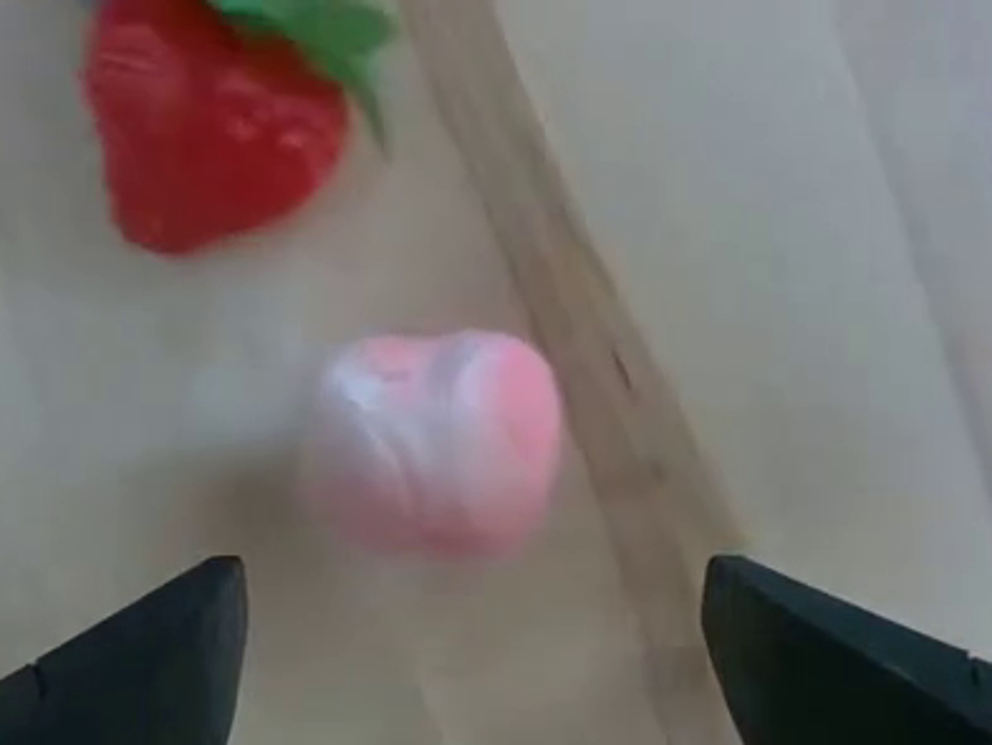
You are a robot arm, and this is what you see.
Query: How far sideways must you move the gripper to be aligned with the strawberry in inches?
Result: 1.3 inches left
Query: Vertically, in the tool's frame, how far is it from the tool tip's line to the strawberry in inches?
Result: 2.5 inches up
